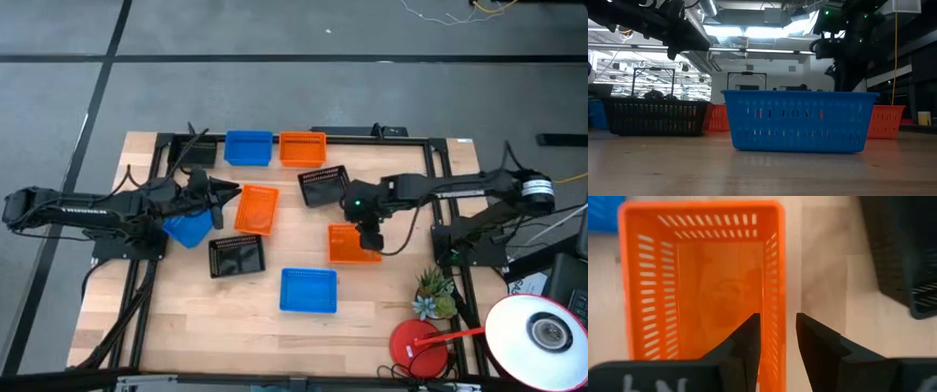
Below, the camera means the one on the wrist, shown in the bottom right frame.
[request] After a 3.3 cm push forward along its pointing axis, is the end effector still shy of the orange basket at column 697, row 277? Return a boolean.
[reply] true
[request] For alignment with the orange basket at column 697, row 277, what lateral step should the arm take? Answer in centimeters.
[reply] 7.5 left
